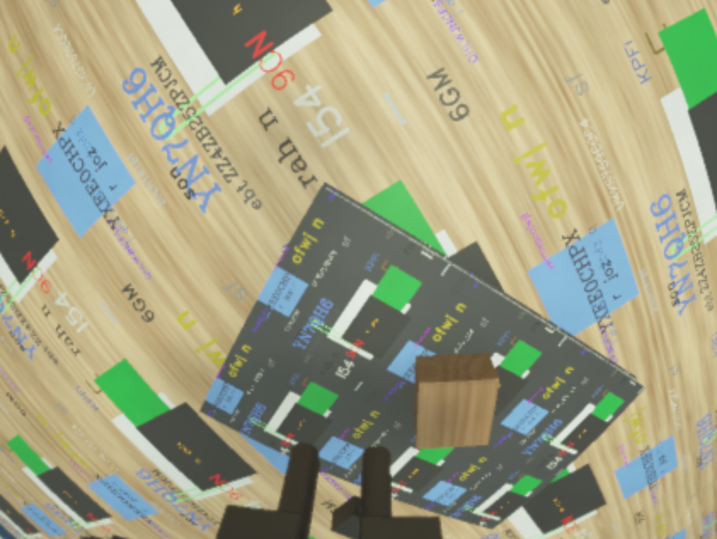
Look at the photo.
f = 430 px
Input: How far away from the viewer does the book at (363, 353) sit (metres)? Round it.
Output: Looks like 0.20 meters.
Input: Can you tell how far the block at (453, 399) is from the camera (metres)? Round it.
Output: The depth is 0.18 meters.
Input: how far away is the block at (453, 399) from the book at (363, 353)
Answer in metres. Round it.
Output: Looks like 0.05 meters.
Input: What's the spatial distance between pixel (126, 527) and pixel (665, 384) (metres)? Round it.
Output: Best guess: 0.45 meters.
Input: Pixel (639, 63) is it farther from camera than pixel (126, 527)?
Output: no
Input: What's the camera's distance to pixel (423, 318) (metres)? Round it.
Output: Roughly 0.19 meters.
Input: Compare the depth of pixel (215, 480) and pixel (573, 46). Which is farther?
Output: Farther: pixel (215, 480)
